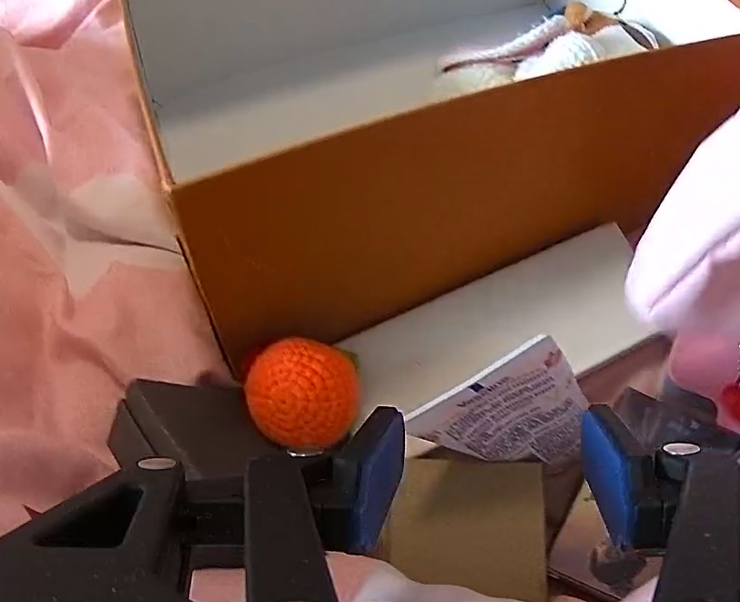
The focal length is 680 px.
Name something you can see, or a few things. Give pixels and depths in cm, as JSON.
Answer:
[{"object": "dark box", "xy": [185, 427], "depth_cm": 23.4}, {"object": "orange ball", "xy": [300, 388], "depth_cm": 23.9}, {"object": "pouch", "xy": [729, 235], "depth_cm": 18.5}, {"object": "flat white box", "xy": [493, 316], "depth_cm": 29.3}, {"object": "big orange box", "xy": [449, 190], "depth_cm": 25.2}, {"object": "tan block", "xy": [471, 526], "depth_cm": 24.2}]

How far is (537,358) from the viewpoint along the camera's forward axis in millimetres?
207

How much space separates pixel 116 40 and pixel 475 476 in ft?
1.22

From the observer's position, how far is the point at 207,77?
410mm

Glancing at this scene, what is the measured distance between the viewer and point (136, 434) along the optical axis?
0.24 m

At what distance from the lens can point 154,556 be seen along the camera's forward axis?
76 millimetres

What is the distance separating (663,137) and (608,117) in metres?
0.04

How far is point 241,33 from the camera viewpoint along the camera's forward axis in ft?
1.30

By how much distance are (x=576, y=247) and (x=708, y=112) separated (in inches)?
3.59

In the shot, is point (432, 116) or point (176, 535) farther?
point (432, 116)

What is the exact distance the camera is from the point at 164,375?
28.0 centimetres

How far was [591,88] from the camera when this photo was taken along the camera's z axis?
240mm

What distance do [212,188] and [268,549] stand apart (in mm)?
148

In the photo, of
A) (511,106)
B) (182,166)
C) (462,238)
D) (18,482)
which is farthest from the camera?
(182,166)

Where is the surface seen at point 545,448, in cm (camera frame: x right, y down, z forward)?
(6.8, 5.9, 25.8)

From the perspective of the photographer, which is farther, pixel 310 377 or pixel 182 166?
pixel 182 166

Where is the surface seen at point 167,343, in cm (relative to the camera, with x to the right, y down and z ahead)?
(-9.0, 1.9, 29.1)

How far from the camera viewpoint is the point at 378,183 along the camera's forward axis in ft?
0.77
